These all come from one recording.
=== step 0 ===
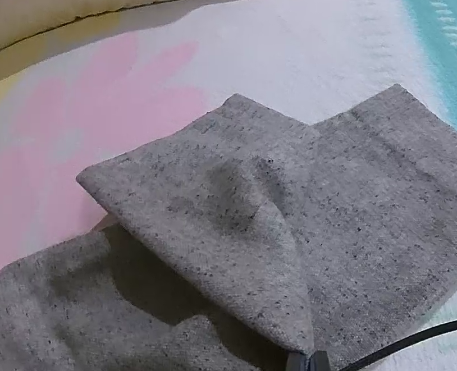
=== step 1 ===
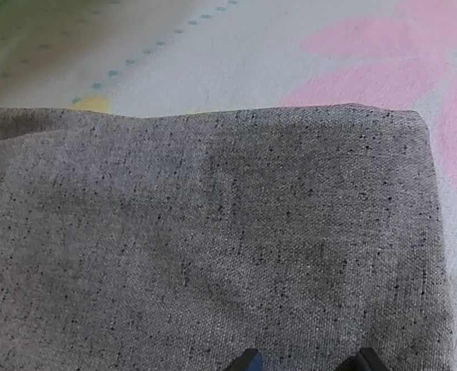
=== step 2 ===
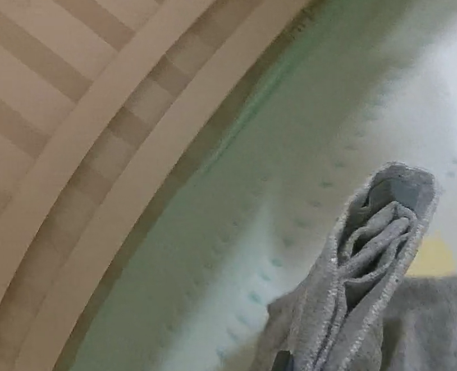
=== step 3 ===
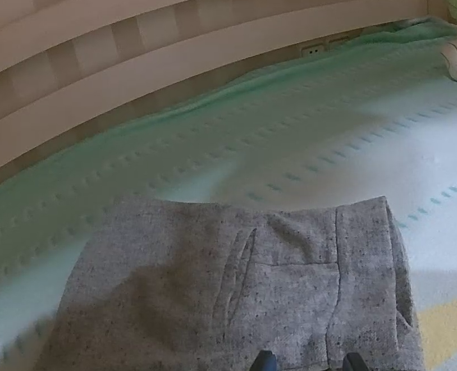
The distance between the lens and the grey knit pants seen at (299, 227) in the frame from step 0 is 20.8 cm.
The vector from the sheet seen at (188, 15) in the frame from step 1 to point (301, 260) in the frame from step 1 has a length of 31.5 cm.
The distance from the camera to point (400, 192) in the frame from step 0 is 21.4 cm.
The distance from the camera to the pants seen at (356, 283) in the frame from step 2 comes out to 13.0 cm.
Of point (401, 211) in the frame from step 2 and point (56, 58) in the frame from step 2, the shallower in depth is point (401, 211) in the frame from step 2.
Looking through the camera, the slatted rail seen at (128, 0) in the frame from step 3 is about 66.7 cm away.
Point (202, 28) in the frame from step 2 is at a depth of 81.4 cm.
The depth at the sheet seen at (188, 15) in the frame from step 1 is 38.1 cm.
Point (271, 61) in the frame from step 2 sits 85.7 cm from the camera.
